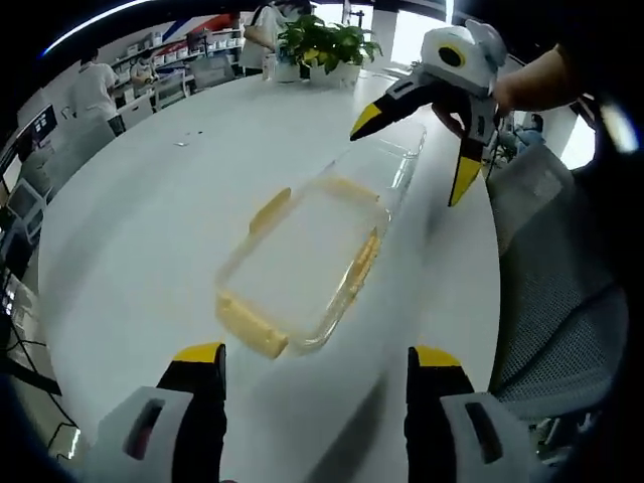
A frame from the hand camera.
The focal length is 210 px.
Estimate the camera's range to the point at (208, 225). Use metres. 0.214 metres.
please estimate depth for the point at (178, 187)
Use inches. 10.0 inches.
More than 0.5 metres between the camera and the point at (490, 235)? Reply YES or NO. NO.
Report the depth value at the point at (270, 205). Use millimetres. 187 millimetres.
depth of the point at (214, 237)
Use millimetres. 205 millimetres.
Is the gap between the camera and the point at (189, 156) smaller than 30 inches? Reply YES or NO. YES.
